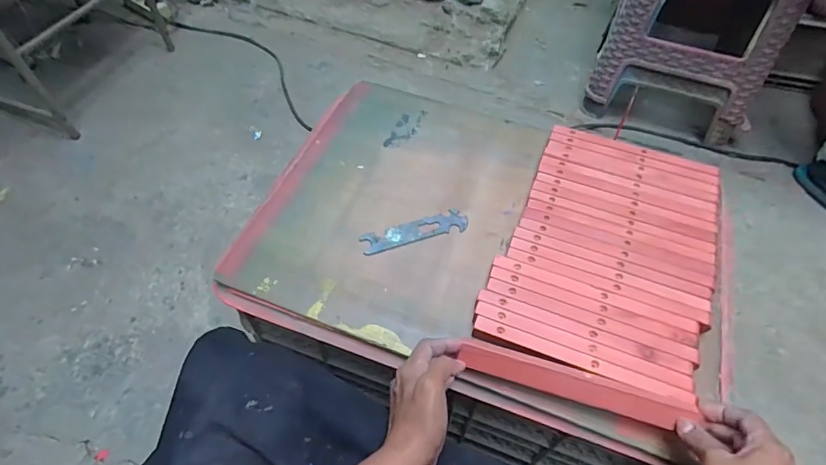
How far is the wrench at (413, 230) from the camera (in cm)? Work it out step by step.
Opposite edges: (360, 241), (465, 215)
Real size across the view ~ 13.7 cm
Size in pixels = sqrt((465 - 360)**2 + (241 - 215)**2) = 108 px
Focal length ~ 470 px
Depth = focal length * real size / size in pixels = 470 * 13.7 / 108 = 59.6 cm
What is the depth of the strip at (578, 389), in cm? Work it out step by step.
Opposite edges: (460, 347), (698, 419)
Real size across the view ~ 24.4 cm
Size in pixels = sqrt((698 - 460)**2 + (419 - 347)**2) = 249 px
Depth = focal length * real size / size in pixels = 470 * 24.4 / 249 = 46.1 cm
